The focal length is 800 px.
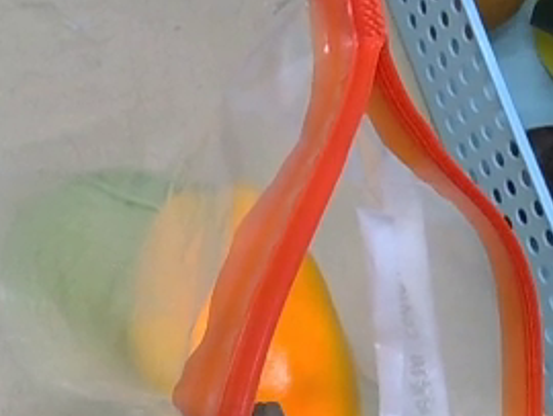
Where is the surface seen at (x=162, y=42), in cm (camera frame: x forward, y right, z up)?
(42.0, -5.8, 8.4)

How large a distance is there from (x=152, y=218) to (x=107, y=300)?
4.6 cm

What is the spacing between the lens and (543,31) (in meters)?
0.427

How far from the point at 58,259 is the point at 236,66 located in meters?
0.136

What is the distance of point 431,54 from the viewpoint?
1.390ft

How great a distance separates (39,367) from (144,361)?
0.048 metres

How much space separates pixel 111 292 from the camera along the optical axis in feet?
1.249

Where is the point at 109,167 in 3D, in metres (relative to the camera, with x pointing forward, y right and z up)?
(0.396, -0.082, 0.019)

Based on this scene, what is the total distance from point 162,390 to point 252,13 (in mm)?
204

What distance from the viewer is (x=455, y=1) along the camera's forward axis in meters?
0.390

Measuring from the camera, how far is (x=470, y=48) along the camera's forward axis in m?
0.384

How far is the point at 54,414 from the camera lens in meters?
0.360

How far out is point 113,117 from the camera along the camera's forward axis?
0.403m

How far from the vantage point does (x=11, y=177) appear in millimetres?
384

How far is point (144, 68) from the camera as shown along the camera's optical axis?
414 millimetres

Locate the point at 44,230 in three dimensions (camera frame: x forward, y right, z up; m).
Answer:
(0.381, -0.110, -0.011)
